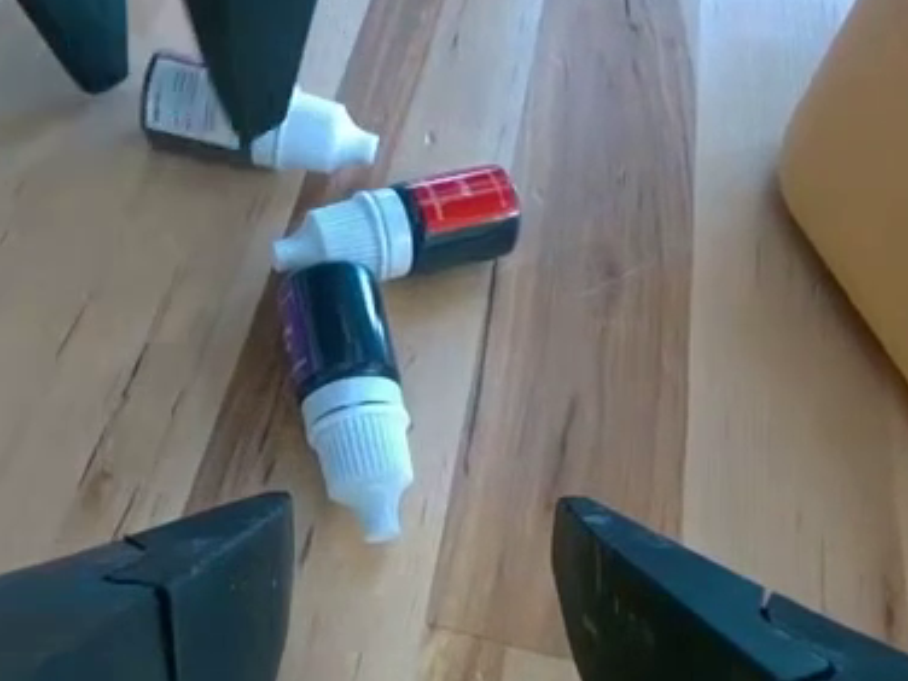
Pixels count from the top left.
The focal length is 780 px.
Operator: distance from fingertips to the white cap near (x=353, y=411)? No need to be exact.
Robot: 3 centimeters.
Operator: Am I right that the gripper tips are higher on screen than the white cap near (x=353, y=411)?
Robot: No.
